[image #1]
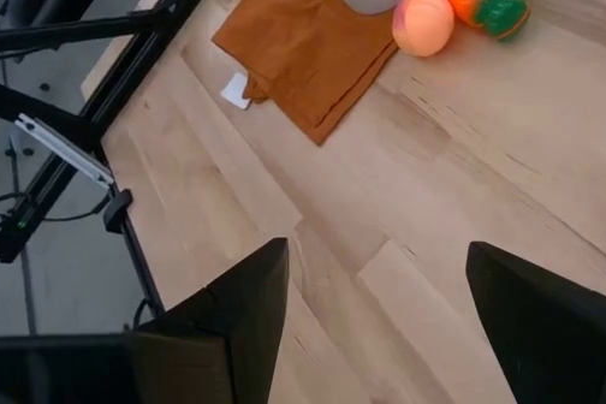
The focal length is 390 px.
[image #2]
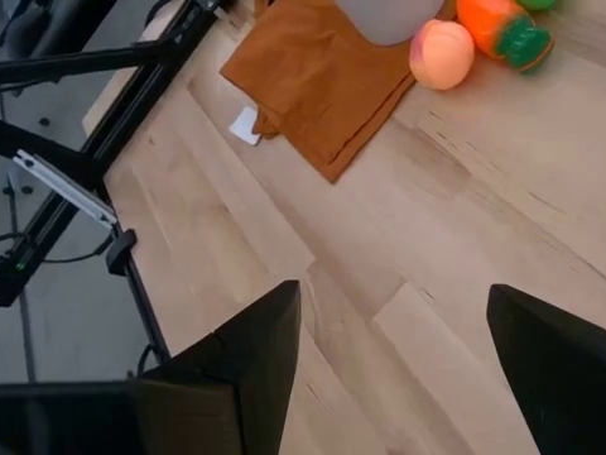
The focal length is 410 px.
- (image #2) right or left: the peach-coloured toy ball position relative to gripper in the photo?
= right
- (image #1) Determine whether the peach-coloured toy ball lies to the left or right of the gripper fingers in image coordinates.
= right
